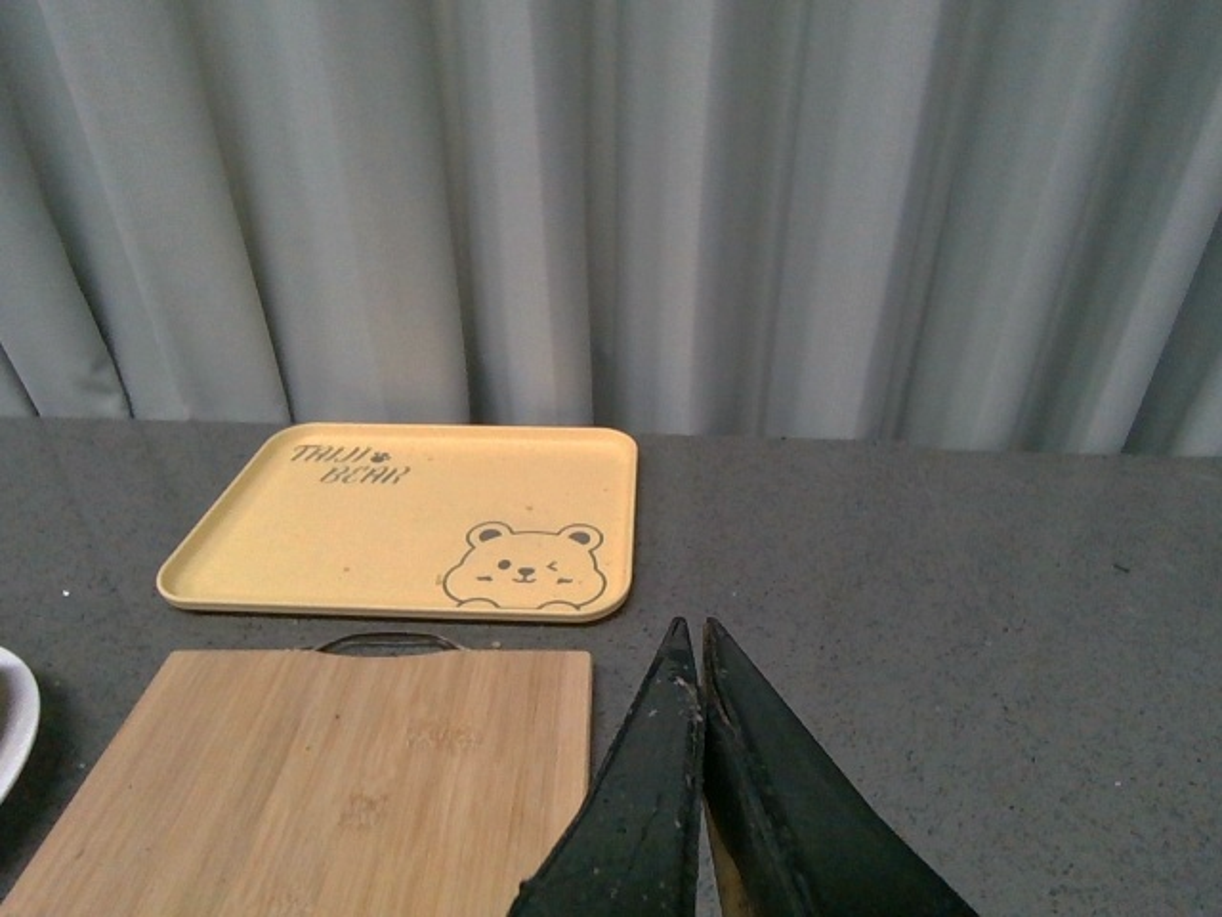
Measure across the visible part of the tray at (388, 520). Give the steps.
True span ≈ 31.4 cm
Edge pixels: (207, 513), (632, 527)
Apparent span = √((632 − 207)² + (527 − 513)²) = 425 px
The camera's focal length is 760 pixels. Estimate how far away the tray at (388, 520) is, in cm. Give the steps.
Distance from the camera = focal length × true span ÷ apparent span = 760 × 31.4 ÷ 425 = 56.2 cm
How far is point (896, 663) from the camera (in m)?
0.444
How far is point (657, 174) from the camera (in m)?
0.591
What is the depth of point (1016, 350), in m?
0.614
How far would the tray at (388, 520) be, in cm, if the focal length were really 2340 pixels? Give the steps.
Distance from the camera = focal length × true span ÷ apparent span = 2340 × 31.4 ÷ 425 = 172.9 cm
